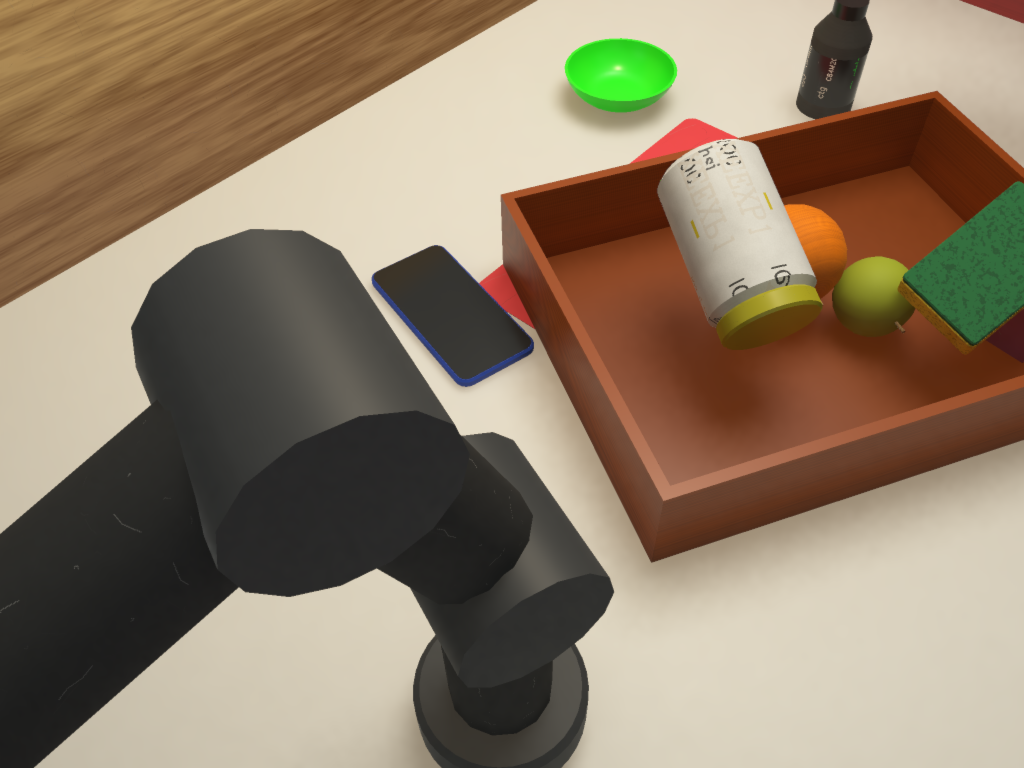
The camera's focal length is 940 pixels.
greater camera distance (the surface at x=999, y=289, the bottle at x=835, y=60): The bottle at x=835, y=60
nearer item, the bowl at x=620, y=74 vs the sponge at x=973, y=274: The sponge
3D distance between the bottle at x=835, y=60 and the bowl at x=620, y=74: 211 mm
